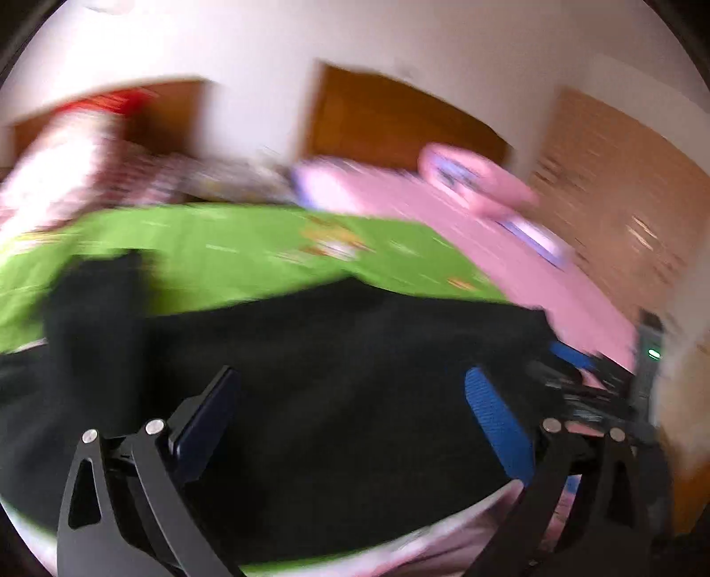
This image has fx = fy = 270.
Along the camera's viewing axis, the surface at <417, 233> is 61.6 centimetres out.
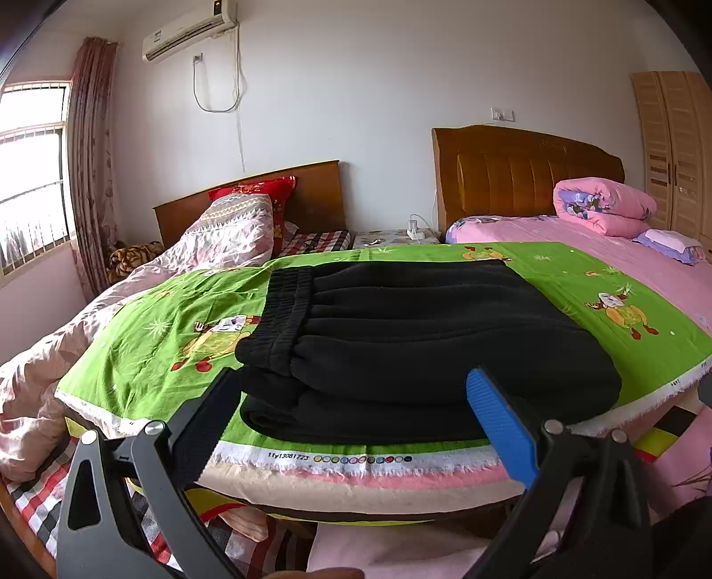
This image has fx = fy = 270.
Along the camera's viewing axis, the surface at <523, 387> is 13.5 centimetres out.
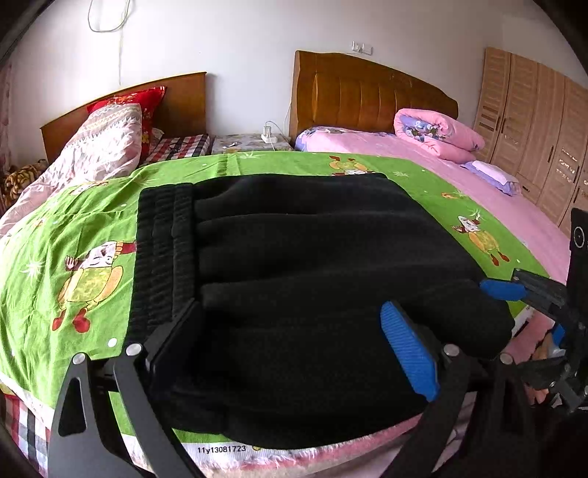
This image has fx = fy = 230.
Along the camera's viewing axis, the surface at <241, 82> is 122.0 centimetres out.
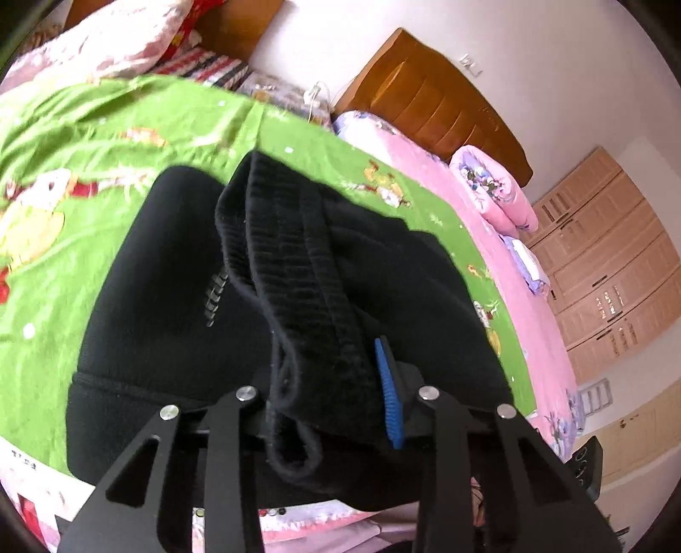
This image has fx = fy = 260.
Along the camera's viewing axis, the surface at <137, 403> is 8.5 centimetres out.
